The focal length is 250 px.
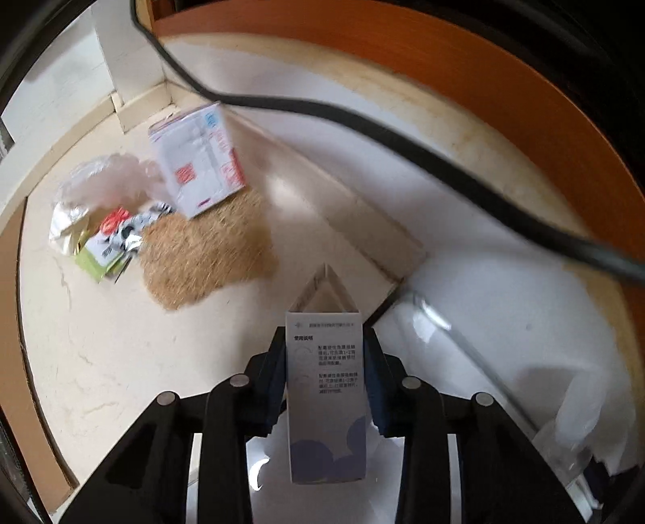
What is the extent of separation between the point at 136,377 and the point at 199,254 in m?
0.08

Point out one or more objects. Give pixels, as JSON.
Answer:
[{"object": "white plastic-lined bin", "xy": [504, 323]}, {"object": "clear plastic bag", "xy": [105, 181]}, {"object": "black cable", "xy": [363, 121]}, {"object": "orange wood wall", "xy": [484, 89]}]

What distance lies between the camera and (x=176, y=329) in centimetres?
11.6

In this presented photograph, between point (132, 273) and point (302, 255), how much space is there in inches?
4.39

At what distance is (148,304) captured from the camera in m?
0.12

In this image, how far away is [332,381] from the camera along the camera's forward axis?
0.09m

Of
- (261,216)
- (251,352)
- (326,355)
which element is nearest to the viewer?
(326,355)

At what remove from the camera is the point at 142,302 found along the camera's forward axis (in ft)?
0.39

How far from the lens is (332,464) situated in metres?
0.07

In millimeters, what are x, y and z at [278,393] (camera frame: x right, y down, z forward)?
(-15, 42, 79)

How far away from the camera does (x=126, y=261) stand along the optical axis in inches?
5.02

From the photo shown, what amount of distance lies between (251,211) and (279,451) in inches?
5.39

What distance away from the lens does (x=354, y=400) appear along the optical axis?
8.7 cm

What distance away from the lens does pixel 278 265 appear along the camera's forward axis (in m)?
0.13

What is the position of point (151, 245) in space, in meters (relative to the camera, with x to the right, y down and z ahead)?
(-0.109, -0.018, 0.133)

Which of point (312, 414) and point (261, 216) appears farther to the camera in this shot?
point (261, 216)

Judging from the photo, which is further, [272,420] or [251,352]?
[251,352]

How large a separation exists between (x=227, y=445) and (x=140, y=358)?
10.0 cm
